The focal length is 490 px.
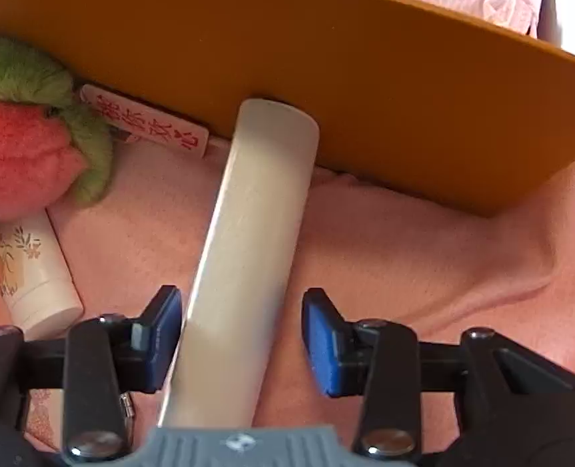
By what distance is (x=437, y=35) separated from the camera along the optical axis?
0.10 m

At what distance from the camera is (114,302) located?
207 millimetres

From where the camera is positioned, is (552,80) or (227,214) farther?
(227,214)

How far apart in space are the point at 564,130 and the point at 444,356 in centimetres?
6.8

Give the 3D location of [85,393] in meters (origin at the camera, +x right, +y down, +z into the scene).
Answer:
(-0.030, 0.025, 0.068)

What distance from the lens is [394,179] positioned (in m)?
0.19

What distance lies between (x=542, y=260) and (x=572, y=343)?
0.114 feet

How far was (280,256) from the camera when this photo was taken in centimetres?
14.4

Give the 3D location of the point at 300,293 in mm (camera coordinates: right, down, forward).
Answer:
(5, 22, 186)

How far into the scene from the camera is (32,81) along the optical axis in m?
0.17

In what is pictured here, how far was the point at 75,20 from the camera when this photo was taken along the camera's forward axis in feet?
0.46

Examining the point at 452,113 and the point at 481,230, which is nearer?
the point at 452,113

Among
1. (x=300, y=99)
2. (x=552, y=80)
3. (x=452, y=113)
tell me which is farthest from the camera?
(x=300, y=99)

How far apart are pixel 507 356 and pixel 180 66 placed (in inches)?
5.03

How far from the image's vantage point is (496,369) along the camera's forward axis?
77 mm

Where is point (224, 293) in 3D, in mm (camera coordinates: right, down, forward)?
(-17, 16, 135)

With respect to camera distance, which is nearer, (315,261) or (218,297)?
(218,297)

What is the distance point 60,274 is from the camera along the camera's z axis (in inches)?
8.25

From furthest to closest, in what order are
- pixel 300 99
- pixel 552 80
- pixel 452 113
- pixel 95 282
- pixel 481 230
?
pixel 95 282 > pixel 481 230 > pixel 300 99 > pixel 452 113 > pixel 552 80

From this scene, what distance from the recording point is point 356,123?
0.503 feet

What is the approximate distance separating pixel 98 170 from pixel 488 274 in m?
0.17

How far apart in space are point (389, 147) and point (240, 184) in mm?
52

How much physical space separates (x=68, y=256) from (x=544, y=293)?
20.3cm
